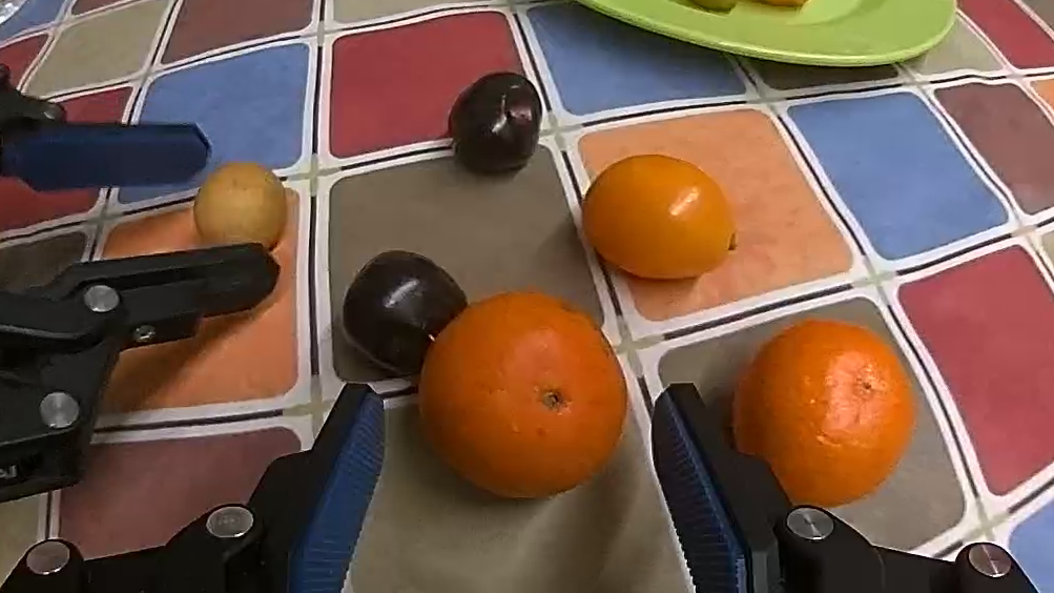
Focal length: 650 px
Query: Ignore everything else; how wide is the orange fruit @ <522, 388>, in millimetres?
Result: Best guess: 40 mm.
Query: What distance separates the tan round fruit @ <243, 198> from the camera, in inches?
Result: Looks like 6.2 in.
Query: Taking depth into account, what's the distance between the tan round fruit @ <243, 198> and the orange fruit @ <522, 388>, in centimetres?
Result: They're about 9.3 cm apart.
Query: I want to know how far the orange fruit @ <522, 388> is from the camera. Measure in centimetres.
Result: Maybe 11.2 cm.
